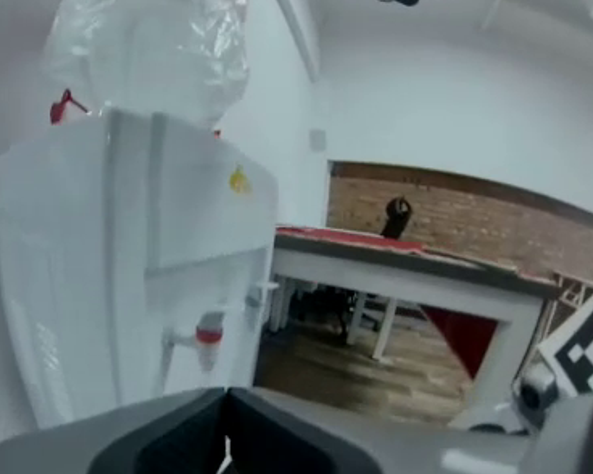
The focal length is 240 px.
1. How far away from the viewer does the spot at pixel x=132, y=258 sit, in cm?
12
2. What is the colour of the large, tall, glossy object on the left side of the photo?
White
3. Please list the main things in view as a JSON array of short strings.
["black gripper fingers", "large glossy white object", "clear plastic wrapping", "table with white legs", "brick wall", "wooden floor", "black-and-white patterned marker"]
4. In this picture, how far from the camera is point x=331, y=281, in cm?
41
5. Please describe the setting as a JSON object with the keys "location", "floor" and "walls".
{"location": "indoors", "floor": "wood-look planks", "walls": ["plain white", "brick"]}
